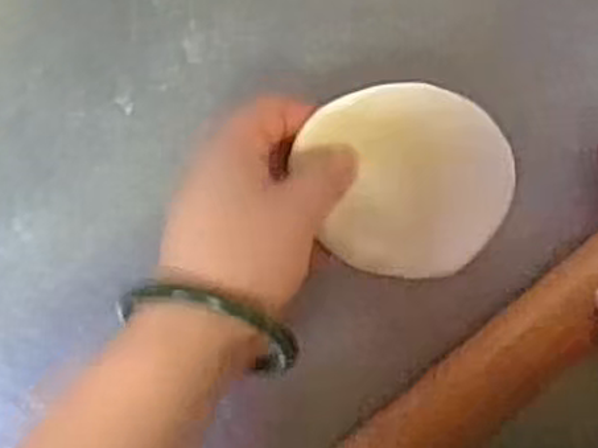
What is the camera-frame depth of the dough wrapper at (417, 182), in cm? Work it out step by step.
Edge pixels: (292, 154), (513, 154)
Physical size across the view ≈ 9.5 cm
Size in the image = 513 - 292 = 221 px
Focal length ≈ 930 px
Distance = focal length · physical size / size in the image = 930 · 9.5 / 221 = 40.0 cm
